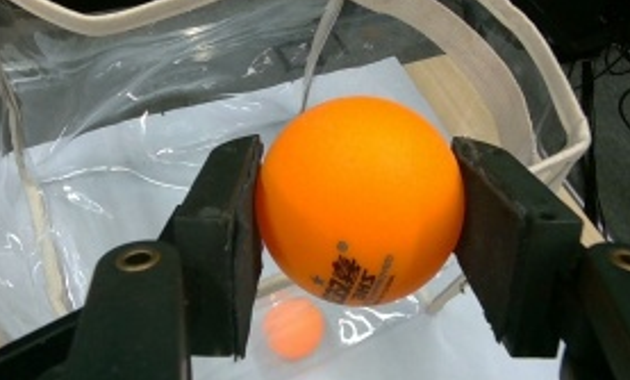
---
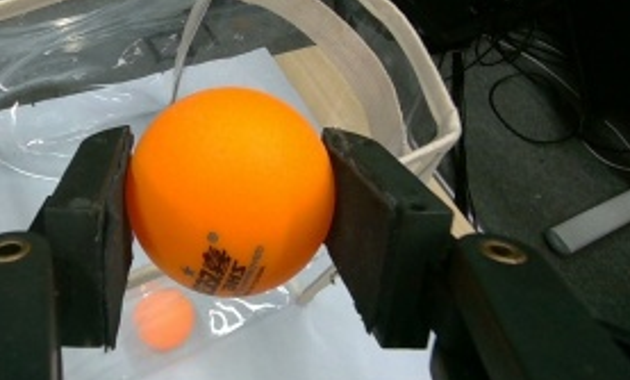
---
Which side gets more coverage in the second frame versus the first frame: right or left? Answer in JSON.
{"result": "right"}

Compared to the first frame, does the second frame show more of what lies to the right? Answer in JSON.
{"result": "yes"}

